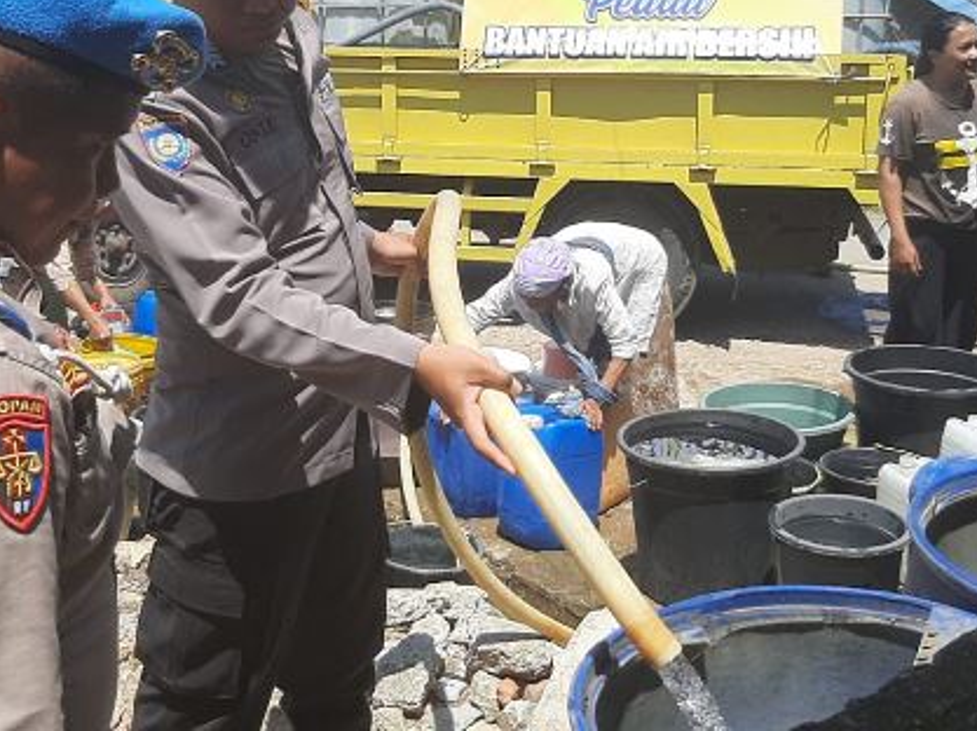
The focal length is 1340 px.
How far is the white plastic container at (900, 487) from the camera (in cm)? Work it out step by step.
Endpoints: (926, 457), (898, 515)
Actual size ≈ 18.0 cm
Size in the image = √((926 - 898)² + (515 - 457)²) = 64 px
Distance from the camera = focal length × actual size / size in the image = 1340 × 18.0 / 64 = 376.9 cm
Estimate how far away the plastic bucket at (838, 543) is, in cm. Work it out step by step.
Endpoints: (771, 540), (906, 540)
Actual size ≈ 34.8 cm
Size in the image = 906 - 771 = 135 px
Distance from the camera = focal length × actual size / size in the image = 1340 × 34.8 / 135 = 345.4 cm
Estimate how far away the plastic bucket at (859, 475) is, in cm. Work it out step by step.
Endpoints: (819, 488), (901, 452)
Actual size ≈ 28.1 cm
Size in the image = √((901 - 819)² + (488 - 452)²) = 90 px
Distance from the camera = focal length × actual size / size in the image = 1340 × 28.1 / 90 = 418.4 cm
